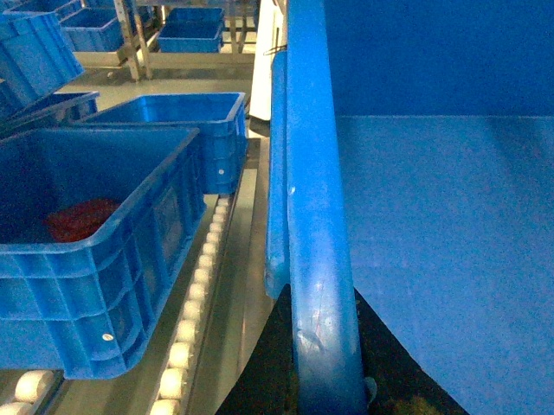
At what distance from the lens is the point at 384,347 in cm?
7.0

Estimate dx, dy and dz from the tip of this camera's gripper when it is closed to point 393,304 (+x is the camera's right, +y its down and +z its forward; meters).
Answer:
(0.065, 0.039, 0.140)

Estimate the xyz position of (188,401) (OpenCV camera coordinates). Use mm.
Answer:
(-100, 192, 356)

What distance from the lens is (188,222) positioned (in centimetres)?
60.2

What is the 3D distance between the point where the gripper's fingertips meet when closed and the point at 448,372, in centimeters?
16.4

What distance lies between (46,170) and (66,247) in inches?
20.14

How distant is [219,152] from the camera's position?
2.364 ft

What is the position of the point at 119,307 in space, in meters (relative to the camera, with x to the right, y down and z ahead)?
(-0.167, 0.093, 0.348)

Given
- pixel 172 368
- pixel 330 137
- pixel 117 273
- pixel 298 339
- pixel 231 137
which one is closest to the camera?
pixel 298 339

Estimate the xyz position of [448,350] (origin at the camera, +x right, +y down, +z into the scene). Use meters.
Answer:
(0.105, 0.088, 0.224)

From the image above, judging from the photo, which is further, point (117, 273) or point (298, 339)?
point (117, 273)

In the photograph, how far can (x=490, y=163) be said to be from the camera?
30.0cm

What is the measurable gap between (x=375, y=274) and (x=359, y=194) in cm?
7.0

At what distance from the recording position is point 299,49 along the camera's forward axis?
4.91 inches

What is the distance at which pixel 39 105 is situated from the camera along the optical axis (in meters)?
0.895

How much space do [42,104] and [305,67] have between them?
1.043m

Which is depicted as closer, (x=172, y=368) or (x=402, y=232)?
(x=402, y=232)

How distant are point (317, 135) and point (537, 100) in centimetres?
29.5

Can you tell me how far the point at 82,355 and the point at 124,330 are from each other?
0.140 feet

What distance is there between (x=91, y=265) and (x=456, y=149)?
33.2 centimetres

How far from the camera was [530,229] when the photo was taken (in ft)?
0.889

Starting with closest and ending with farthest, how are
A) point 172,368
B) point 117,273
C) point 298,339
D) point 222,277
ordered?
point 298,339
point 117,273
point 172,368
point 222,277

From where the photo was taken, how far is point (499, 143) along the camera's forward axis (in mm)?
310

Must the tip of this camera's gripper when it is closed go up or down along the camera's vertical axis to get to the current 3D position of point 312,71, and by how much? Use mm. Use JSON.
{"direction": "up", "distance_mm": 72}

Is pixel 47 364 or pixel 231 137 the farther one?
pixel 231 137

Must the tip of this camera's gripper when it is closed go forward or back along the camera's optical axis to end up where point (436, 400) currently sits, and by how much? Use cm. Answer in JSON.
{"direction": "back", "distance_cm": 3.7}

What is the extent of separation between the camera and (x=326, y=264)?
8.3 centimetres
